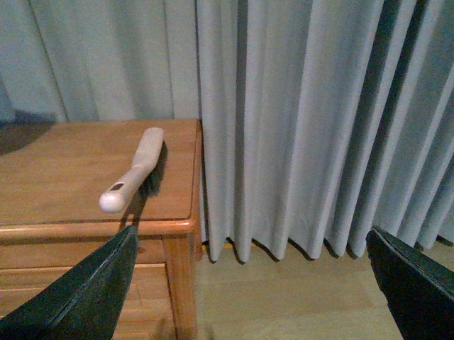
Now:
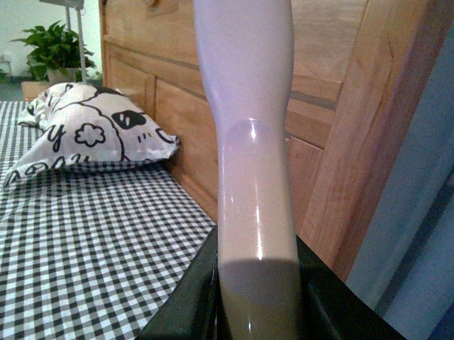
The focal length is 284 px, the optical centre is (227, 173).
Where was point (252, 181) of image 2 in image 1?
moved
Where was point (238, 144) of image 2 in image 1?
moved
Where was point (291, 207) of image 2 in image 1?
moved
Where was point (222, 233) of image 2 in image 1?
moved
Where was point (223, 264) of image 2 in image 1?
moved
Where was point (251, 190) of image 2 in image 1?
moved
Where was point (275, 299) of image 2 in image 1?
moved
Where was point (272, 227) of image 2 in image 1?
moved
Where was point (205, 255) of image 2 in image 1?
on the gripper
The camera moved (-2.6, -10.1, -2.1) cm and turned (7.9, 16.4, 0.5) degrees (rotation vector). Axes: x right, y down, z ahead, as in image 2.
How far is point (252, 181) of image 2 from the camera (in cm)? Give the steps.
In image 1: it moved, so can't triangulate
Depth ≈ 8.2 cm
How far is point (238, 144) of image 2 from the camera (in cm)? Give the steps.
In image 1: it moved, so can't triangulate
Depth ≈ 8.9 cm
